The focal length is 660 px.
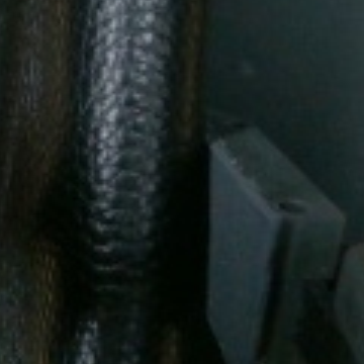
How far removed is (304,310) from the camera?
0.08 m

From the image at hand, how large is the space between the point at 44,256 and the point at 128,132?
0.83 inches

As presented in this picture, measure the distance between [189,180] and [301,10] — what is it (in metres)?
0.07

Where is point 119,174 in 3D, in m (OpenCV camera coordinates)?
(-0.008, -0.001, 0.089)

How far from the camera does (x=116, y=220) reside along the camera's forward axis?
8.9 cm

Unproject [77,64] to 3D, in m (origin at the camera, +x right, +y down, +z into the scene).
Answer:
(-0.014, -0.016, 0.090)

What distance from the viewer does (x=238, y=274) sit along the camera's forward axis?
8.6cm

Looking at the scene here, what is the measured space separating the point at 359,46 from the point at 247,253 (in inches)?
2.89

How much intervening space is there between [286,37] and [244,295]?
0.08 m

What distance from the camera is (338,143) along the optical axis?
14.4 cm

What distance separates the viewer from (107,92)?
0.290 ft

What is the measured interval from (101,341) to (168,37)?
0.04 m

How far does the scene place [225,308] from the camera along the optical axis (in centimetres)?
9.0

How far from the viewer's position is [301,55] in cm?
14.6

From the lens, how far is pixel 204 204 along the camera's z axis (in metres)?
0.10

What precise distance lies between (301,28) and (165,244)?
0.07 meters

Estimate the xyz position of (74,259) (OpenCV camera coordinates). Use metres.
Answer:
(-0.015, 0.011, 0.090)

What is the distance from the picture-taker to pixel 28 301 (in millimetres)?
92
